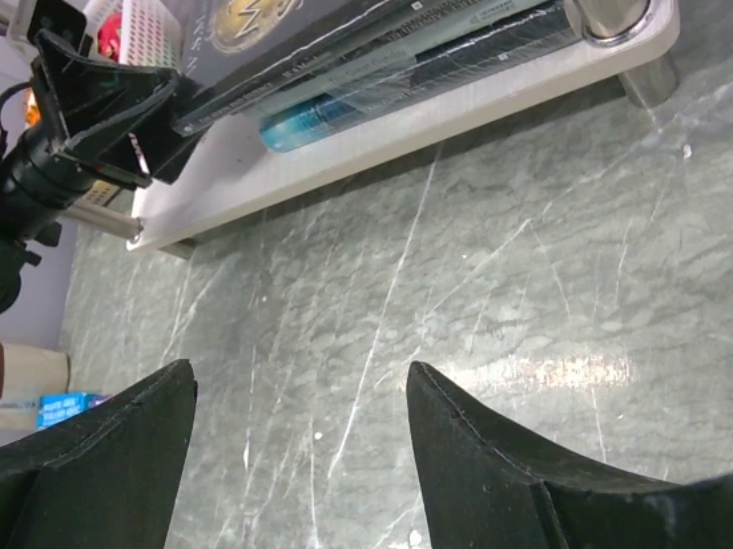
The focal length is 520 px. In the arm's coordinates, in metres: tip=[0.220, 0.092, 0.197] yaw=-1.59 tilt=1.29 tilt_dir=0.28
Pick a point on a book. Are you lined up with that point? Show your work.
Book: pixel (539, 32)
Where the gripper would land, going straight down: (567, 418)
Offset right in the image: about 0.042 m (as if seen from straight overhead; perspective puts the point's pixel left of the landing spot)
Offset up in the image: about 0.172 m
Image right, in the arm's axes = (cos(yaw), sin(yaw)) = (cos(-1.59), sin(-1.59)) = (-0.019, -1.000)
Image up, in the arm's axes = (-sin(yaw), cos(yaw)) = (1.000, -0.019)
Move = offset right * image right + offset up * image up = 0.042 * (-0.019, -1.000) + 0.172 * (1.000, -0.019) = (0.171, -0.045) m
New position = tip + move = (0.220, 0.092) + (0.171, -0.045) = (0.391, 0.047) m
Distance to move = sqrt(0.171^2 + (-0.045)^2) = 0.177 m
Lined up (within 0.02 m)? 0.177 >= 0.02, so no
